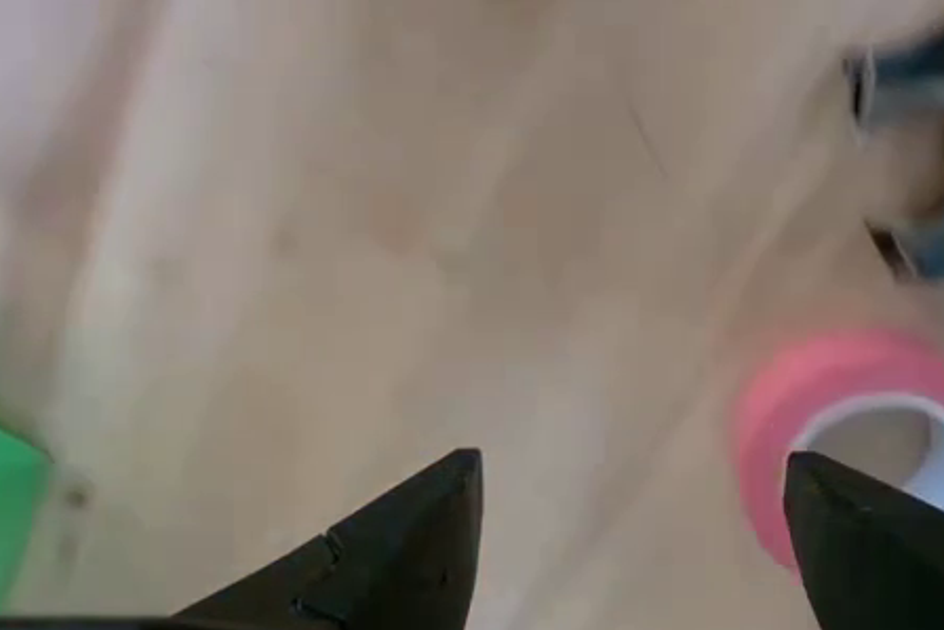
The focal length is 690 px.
If the gripper visits the pink-red tape roll seen at (888,432) and then comes home, is the outward part of the trip rightward as seen from the wrist camera?
[A] no [B] yes
-> B
Nudging the pink-red tape roll seen at (888,432) so it sits further from the image's vertical centre line means moving it which way, left or right?
[A] right [B] left
-> A
